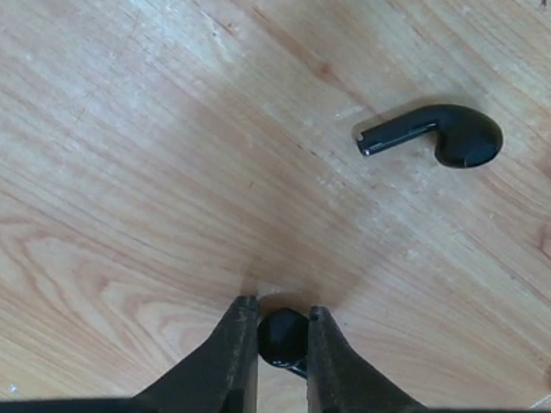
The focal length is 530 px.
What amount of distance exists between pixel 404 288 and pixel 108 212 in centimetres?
8.3

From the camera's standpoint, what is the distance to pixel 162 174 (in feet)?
0.439

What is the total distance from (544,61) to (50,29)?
113 millimetres

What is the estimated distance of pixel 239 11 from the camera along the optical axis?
120 mm

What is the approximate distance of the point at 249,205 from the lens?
13.8cm

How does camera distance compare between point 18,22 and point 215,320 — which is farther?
point 215,320

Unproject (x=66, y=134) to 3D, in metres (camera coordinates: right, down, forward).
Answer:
(-0.050, -0.017, 0.129)

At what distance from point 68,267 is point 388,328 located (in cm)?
9.3

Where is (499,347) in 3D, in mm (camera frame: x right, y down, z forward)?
(69, 43, 158)

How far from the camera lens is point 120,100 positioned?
0.415ft

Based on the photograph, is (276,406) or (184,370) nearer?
(184,370)

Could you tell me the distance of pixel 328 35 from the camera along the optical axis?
0.122m

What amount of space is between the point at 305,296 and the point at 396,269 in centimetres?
2.6

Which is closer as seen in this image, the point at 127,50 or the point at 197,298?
the point at 127,50

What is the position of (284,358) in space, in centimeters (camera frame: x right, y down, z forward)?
(0.2, 4.2, 14.5)

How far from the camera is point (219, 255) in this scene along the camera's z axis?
0.469ft

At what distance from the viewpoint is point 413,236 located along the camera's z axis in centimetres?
14.2

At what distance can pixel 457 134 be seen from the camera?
4.79 inches

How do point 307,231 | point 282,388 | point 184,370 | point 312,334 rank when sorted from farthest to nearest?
1. point 282,388
2. point 307,231
3. point 312,334
4. point 184,370

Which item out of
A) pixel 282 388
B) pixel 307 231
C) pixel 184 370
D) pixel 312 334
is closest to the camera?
pixel 184 370

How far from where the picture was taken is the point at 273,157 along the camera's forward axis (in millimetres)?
133

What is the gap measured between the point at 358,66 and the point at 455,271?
6.4cm

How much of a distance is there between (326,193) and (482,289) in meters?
0.055
